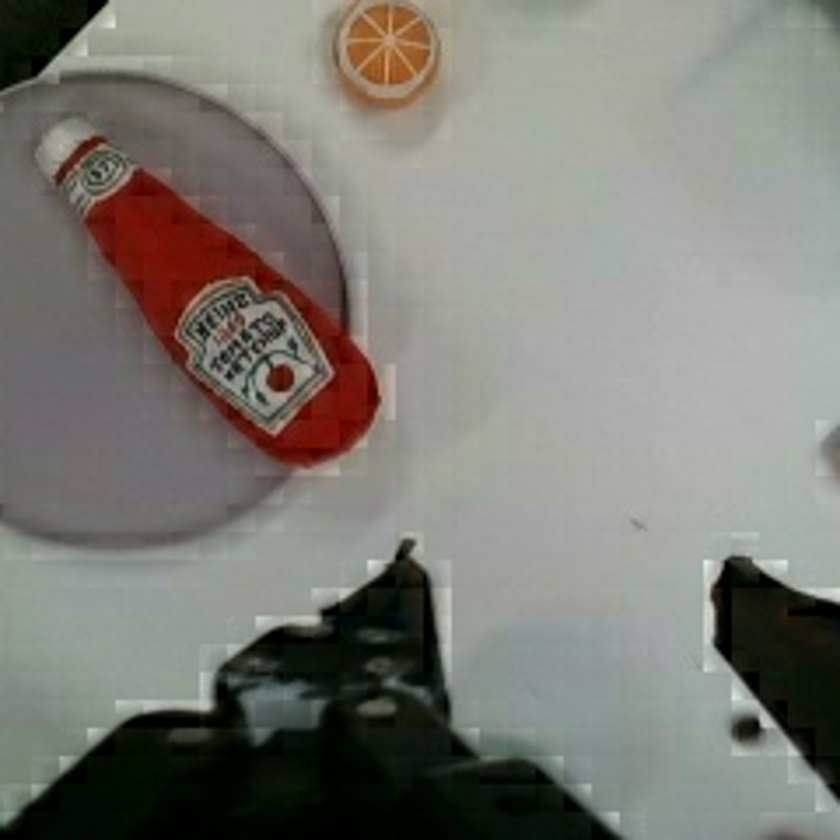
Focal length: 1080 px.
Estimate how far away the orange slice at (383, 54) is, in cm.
52.9
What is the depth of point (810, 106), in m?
0.562
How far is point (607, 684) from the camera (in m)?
0.565
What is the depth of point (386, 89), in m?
0.535
